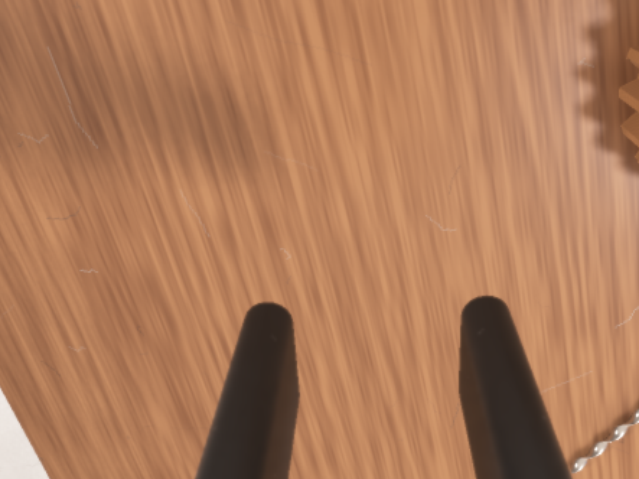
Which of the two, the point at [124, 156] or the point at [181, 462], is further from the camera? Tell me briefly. It's the point at [181, 462].
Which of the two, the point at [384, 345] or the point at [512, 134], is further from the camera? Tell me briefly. It's the point at [384, 345].
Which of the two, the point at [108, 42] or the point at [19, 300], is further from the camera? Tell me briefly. It's the point at [19, 300].
